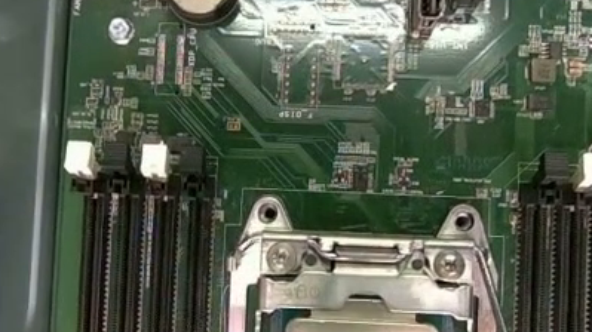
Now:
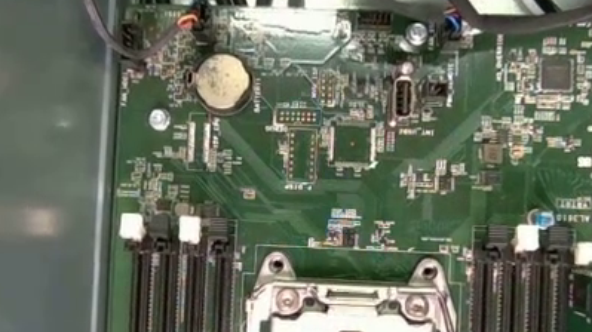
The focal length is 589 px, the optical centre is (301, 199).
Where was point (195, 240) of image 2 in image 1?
[161, 176]
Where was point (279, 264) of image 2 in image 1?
[272, 212]
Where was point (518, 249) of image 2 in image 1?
[583, 186]
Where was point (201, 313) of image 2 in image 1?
[171, 275]
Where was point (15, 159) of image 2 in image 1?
out of view
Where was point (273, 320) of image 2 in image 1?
[264, 283]
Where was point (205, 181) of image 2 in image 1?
[178, 108]
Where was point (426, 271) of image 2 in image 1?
[460, 221]
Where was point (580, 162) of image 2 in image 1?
out of view
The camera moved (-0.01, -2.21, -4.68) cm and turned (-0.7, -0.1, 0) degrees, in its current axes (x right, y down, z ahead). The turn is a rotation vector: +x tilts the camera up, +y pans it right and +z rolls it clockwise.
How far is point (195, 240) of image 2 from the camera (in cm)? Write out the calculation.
Same point in image 1: (161, 176)
Lens distortion: small
With the camera's turn undone = (161, 176) rotated by (0.7, 0.1, 0) degrees = (162, 169)
Parallax in y = 169 − 240 = -71 px
Pixels from centre = 169 − 199 = -30 px
Depth = (focal length × move down − pixels from centre × move ahead) / parallax = (589 × (-2.21) − (-30) × (-4.68)) / (-71) = (-1301.69 − 140.4) / (-71) = -1442.09 / (-71) = 20.3 cm
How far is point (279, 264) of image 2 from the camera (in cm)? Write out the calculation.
Same point in image 1: (272, 212)
Lens distortion: small
With the camera's turn undone = (272, 212) rotated by (0.7, 0.1, 0) degrees = (273, 205)
Parallax in y = 205 − 264 = -59 px
Pixels from centre = 205 − 199 = 6 px
Depth = (focal length × move down − pixels from centre × move ahead) / parallax = (589 × (-2.21) − 6 × (-4.68)) / (-59) = (-1301.69 − (-28.08)) / (-59) = -1273.61 / (-59) = 21.6 cm
